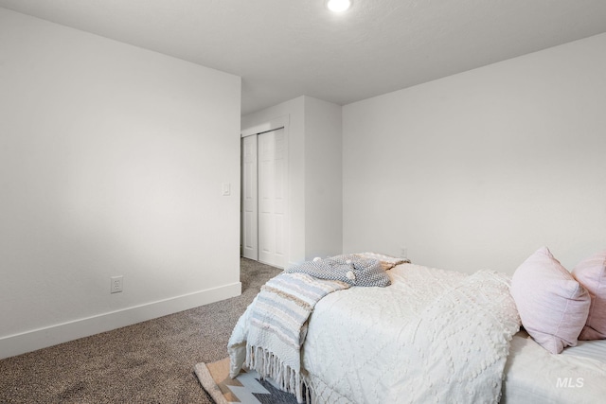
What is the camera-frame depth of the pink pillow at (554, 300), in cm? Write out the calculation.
Edges: (515, 270), (579, 336)
True size across the line of sight ≈ 32.6 cm
Size in the image = √((579 − 515)² + (336 − 270)²) = 92 px
Focal length ≈ 300 px
Depth = focal length × true size ÷ size in the image = 300 × 32.6 ÷ 92 = 106.3 cm
